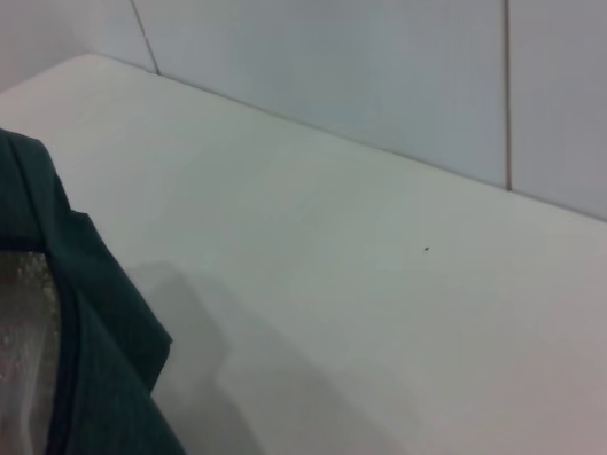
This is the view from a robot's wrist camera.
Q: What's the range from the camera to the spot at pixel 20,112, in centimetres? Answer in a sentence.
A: The spot at pixel 20,112 appears at a camera distance of 67.3 centimetres.
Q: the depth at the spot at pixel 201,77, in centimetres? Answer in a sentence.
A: Along the camera's viewing axis, the spot at pixel 201,77 is 59.4 centimetres out.
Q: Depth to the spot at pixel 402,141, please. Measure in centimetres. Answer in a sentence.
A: The spot at pixel 402,141 lies at roughly 46.6 centimetres from the camera.
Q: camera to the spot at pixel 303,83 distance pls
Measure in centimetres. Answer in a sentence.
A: The distance between the lens and the spot at pixel 303,83 is 50.0 centimetres.
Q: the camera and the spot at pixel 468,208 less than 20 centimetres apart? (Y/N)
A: N
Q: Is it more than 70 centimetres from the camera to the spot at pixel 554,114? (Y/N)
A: N
